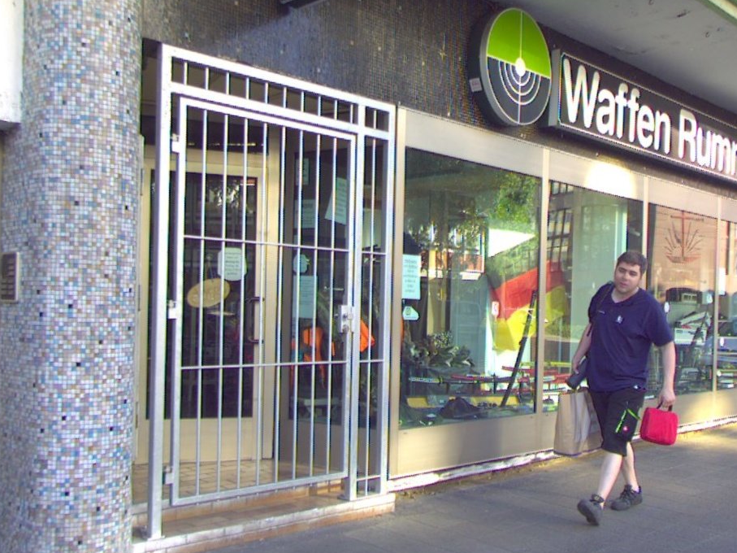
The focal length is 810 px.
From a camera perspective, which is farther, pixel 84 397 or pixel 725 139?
pixel 725 139

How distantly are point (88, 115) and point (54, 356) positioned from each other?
3.69 ft

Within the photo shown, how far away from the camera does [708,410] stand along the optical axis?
29.4 ft

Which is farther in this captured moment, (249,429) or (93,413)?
(249,429)

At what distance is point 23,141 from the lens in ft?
13.3

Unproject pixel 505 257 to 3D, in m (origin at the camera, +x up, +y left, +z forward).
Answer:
(0.17, -1.33, 7.86)

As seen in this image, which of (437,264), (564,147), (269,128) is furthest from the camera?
(437,264)

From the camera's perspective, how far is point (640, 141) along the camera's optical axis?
7.53 metres

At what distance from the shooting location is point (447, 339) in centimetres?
787

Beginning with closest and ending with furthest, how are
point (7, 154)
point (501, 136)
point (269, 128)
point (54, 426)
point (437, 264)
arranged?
point (54, 426) → point (7, 154) → point (269, 128) → point (501, 136) → point (437, 264)

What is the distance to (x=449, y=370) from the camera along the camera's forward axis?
7.17 metres

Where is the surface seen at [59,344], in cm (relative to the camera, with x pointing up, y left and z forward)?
(-31, 146, 378)

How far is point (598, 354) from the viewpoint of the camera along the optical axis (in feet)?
18.7

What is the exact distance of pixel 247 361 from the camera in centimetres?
468

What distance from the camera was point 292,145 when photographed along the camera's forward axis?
5.98 metres

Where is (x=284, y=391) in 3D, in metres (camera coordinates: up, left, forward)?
(-0.82, 0.62, 5.91)

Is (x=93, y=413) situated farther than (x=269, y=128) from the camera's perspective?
No

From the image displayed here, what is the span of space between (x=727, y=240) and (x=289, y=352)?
7.58 meters

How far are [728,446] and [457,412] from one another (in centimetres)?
360

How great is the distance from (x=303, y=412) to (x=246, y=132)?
2.12 m

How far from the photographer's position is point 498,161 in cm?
624

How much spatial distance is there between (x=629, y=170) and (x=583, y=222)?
2.53 feet

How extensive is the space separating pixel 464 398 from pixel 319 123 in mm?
2778
